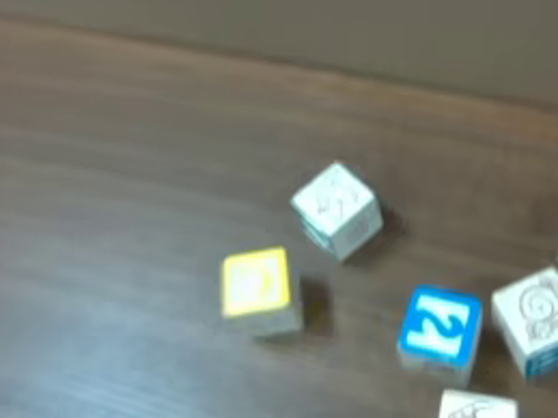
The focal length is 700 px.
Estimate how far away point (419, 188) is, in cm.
35.8
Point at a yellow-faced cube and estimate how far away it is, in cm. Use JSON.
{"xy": [259, 283], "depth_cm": 31.3}
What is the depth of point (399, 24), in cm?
36.5
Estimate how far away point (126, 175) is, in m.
0.398
